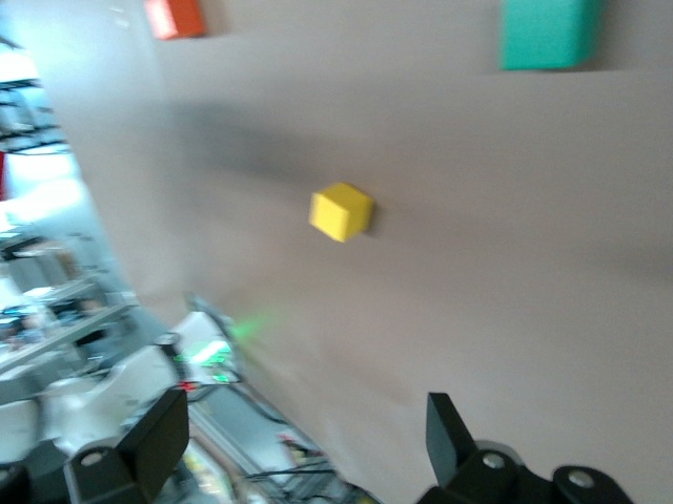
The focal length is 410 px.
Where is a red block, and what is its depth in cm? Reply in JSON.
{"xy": [174, 18], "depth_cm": 54.8}
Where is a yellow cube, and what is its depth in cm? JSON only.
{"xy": [342, 209], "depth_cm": 47.2}
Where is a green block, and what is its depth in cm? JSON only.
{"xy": [548, 34], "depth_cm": 26.6}
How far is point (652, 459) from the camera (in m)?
0.401
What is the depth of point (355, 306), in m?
0.614
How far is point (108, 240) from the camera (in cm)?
136.7
